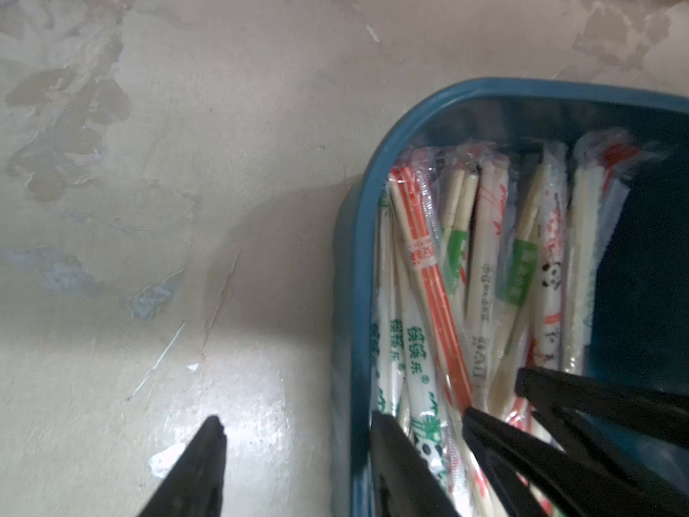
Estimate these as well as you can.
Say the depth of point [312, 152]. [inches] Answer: 6.2
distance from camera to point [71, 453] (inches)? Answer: 5.2
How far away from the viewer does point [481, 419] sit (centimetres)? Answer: 12.4
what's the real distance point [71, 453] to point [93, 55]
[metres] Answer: 0.161
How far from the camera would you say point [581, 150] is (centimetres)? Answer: 14.8
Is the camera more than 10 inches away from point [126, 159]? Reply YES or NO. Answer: NO
